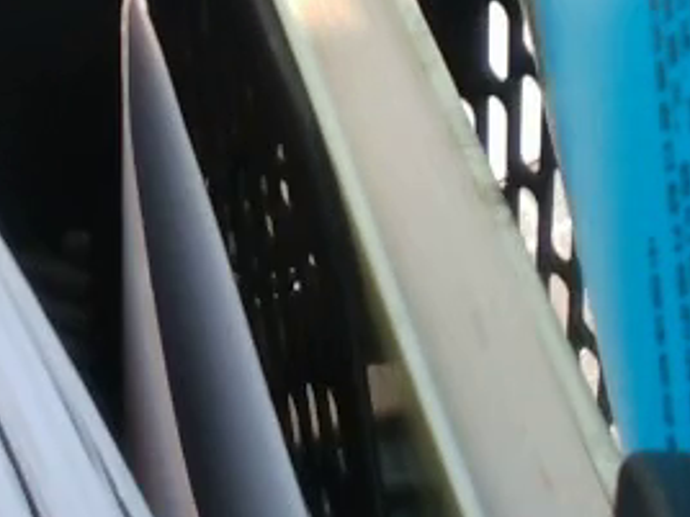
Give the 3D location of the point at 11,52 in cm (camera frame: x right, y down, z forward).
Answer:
(-6.1, -3.8, 28.0)

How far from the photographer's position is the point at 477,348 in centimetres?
21.7

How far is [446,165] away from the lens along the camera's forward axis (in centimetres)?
23.2

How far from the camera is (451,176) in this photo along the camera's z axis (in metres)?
0.23

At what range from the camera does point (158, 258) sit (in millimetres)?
248

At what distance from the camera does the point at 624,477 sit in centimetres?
11.2

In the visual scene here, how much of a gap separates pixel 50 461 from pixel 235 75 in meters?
0.08

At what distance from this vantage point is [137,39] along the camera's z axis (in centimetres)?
24.6

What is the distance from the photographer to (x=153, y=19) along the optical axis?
11.03 inches

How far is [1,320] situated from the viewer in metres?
0.20

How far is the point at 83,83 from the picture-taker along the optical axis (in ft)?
0.98

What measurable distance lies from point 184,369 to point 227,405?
0.02m

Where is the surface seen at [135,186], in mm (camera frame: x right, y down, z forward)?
(-34, -12, 249)

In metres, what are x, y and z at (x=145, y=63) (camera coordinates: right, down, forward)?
(-0.032, -0.031, 0.245)
